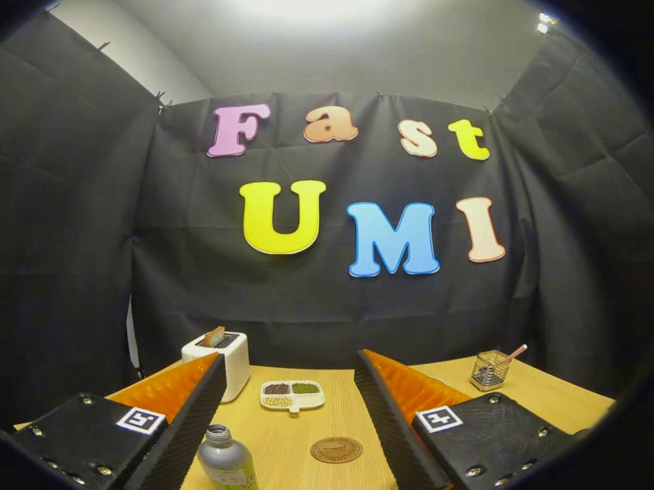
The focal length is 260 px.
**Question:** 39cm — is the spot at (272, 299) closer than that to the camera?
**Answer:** no

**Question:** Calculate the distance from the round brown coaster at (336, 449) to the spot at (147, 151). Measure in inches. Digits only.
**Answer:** 55.4

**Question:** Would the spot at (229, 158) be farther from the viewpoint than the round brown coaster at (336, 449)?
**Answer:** yes

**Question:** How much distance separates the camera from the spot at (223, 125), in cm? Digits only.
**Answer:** 101.9

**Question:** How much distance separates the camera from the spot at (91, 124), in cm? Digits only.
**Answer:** 60.1

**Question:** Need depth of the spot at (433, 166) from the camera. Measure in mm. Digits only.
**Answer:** 1008

